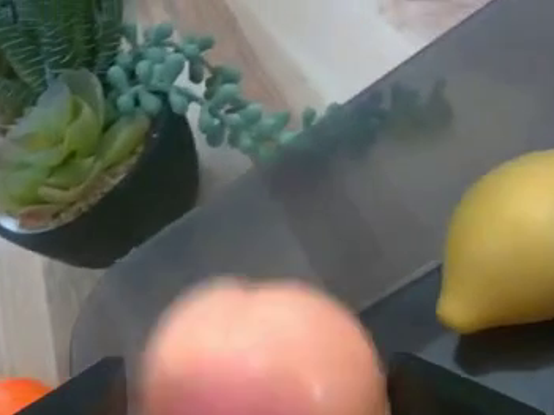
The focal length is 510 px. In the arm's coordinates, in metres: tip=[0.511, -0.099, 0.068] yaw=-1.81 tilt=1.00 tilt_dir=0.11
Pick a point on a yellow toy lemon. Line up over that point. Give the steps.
Yellow toy lemon: at (537, 235)
Spot straight below the gripper: (260, 372)
Offset right in the picture ≈ 0.063 m
Offset up in the picture ≈ 0.036 m
Picture right, in the arm's axes = (cos(yaw), sin(yaw)) = (cos(-1.81), sin(-1.81)) = (-0.237, -0.972)
Picture up, in the arm's axes = (-sin(yaw), cos(yaw)) = (0.972, -0.237)
Move = offset right × picture right + offset up × picture up = 0.063 × (-0.237, -0.972) + 0.036 × (0.972, -0.237) = (0.020, -0.070) m
New position = tip + move = (0.511, -0.099) + (0.020, -0.070) = (0.531, -0.169) m
Distance to move = √(0.020² + (-0.070)²) = 0.073 m
Lined up already (within 0.02 m)? 0.073 ≥ 0.02, so no
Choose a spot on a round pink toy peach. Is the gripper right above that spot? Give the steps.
Round pink toy peach: at (265, 392)
Spot straight below the gripper: (260, 372)
Offset right in the picture ≈ 0.008 m
Offset up in the picture ≈ -0.011 m
Picture right, in the arm's axes = (cos(yaw), sin(yaw)) = (cos(-1.81), sin(-1.81)) = (-0.237, -0.972)
Picture up, in the arm's axes = (-sin(yaw), cos(yaw)) = (0.972, -0.237)
Move = offset right × picture right + offset up × picture up = 0.008 × (-0.237, -0.972) + (-0.011) × (0.972, -0.237) = (-0.013, -0.005) m
New position = tip + move = (0.511, -0.099) + (-0.013, -0.005) = (0.498, -0.104) m
Distance to move = √((-0.013)² + (-0.005)²) = 0.014 m
Lined up (within 0.02 m)? 0.014 < 0.02, so yes
